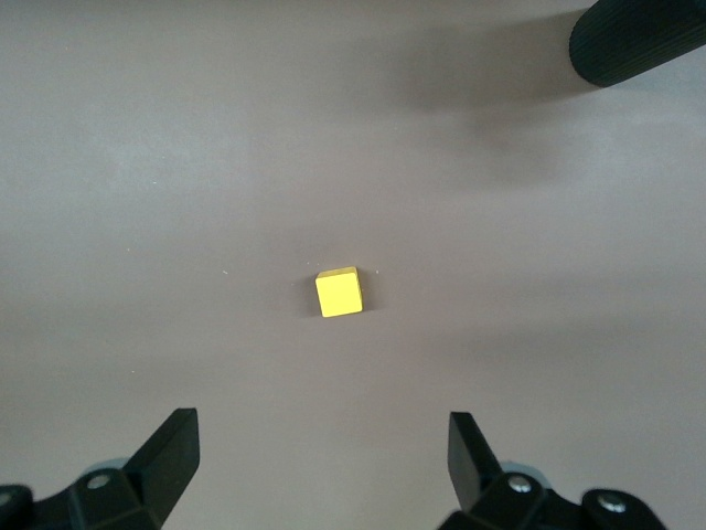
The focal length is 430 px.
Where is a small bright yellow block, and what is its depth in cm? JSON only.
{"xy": [337, 286], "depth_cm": 51.6}
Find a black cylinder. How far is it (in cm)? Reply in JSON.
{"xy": [621, 39], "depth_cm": 42.1}
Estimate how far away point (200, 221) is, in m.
0.55
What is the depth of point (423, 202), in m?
0.55
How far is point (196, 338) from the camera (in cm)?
58.1
